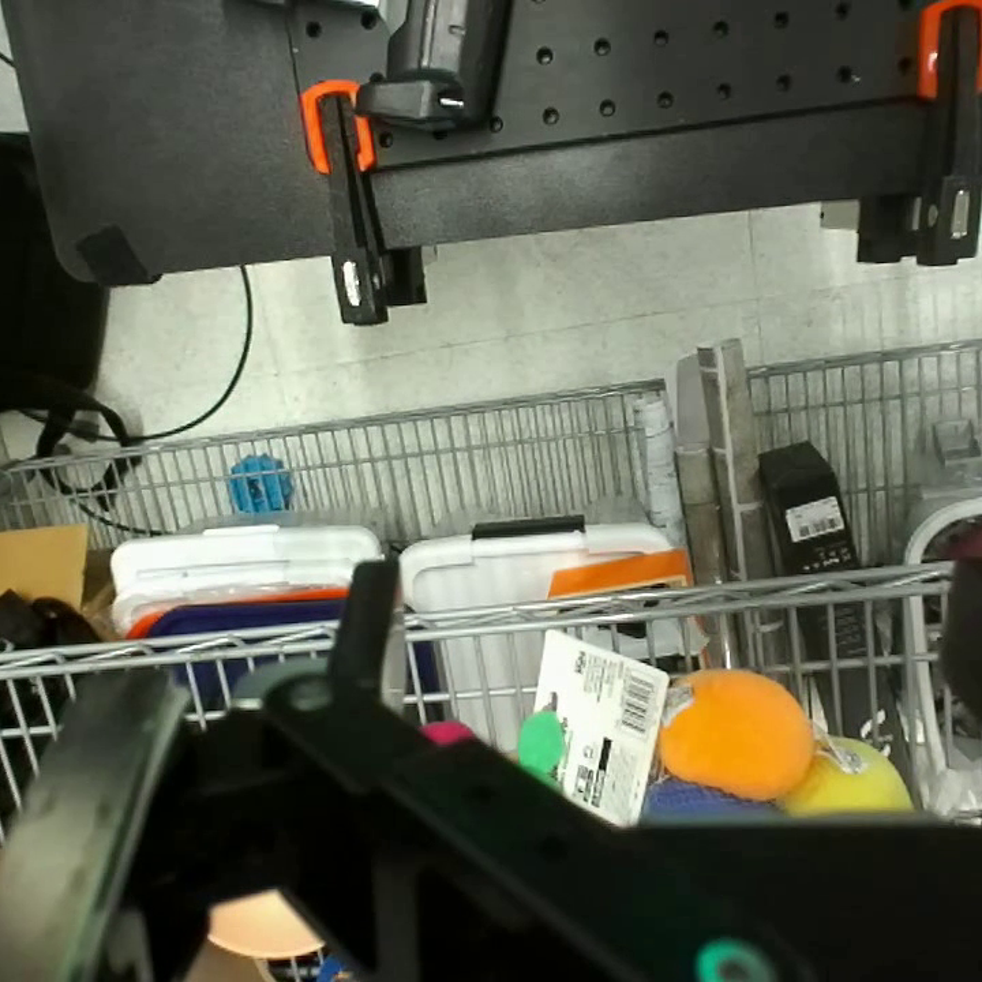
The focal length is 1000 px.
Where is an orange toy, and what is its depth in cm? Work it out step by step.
Position in the image: (735, 738)
Opposite edges: (669, 719), (813, 748)
Span in pixels = √((813 − 669)² + (748 − 719)²) = 147 px
Real span ≈ 7.7 cm
Depth = focal length × real span ÷ span in pixels = 1000 × 7.7 ÷ 147 = 52.4 cm
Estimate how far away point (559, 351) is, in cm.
126.9
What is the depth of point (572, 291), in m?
1.246
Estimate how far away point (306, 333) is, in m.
1.287
